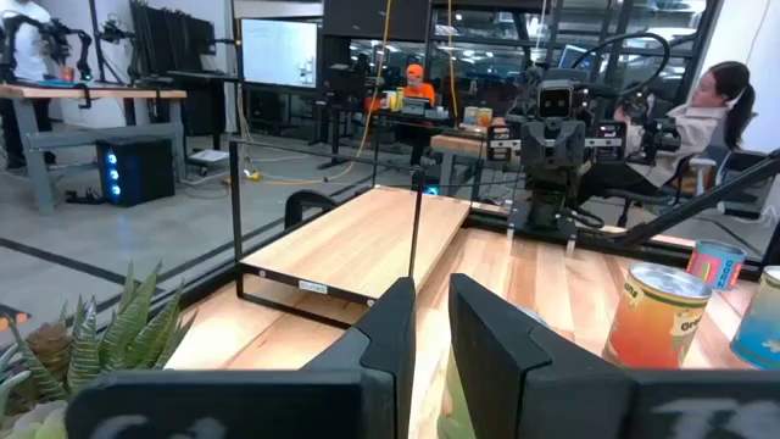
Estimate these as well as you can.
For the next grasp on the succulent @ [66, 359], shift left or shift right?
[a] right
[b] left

b

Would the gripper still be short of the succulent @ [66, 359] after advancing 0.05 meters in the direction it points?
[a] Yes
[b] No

a

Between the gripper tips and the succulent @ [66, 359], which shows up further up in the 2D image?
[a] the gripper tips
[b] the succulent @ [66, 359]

a

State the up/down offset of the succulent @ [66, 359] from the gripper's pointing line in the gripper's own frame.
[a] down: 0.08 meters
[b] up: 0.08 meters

a

